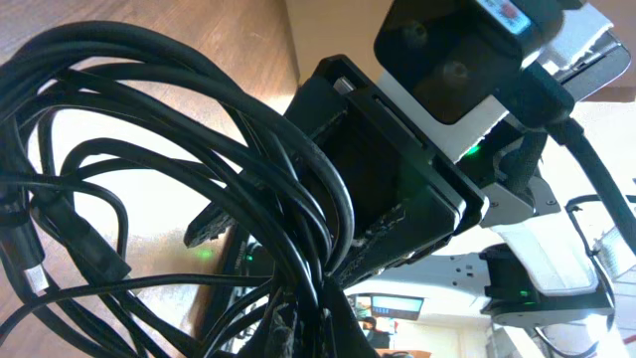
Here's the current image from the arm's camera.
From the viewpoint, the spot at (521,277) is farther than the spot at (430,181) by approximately 266 millimetres.
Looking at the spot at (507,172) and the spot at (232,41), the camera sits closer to the spot at (507,172).
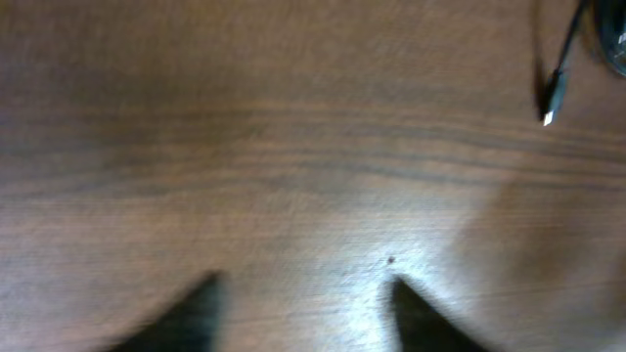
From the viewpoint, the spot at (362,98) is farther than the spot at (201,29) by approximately 23 millimetres.
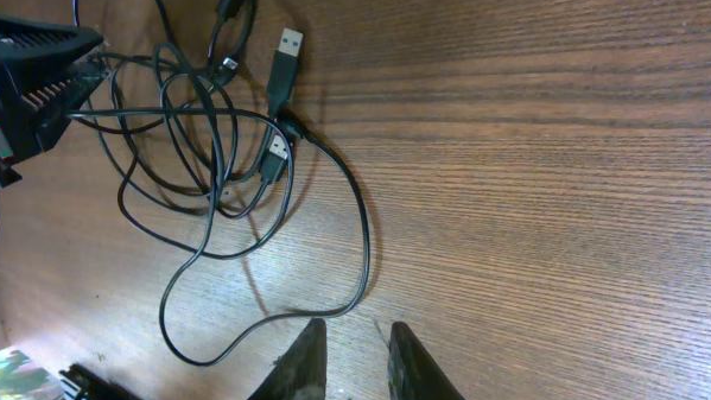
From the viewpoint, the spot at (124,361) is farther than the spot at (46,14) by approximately 76 millimetres.
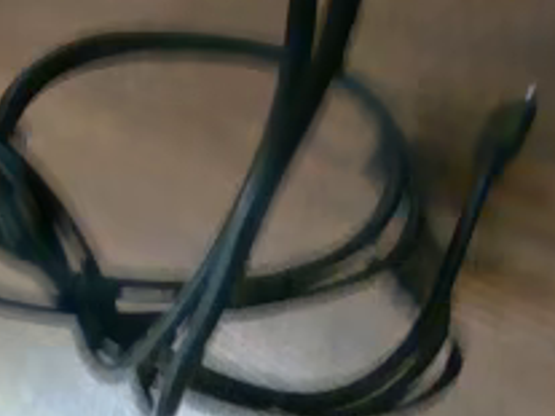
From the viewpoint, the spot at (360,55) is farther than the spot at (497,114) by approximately 40 millimetres.
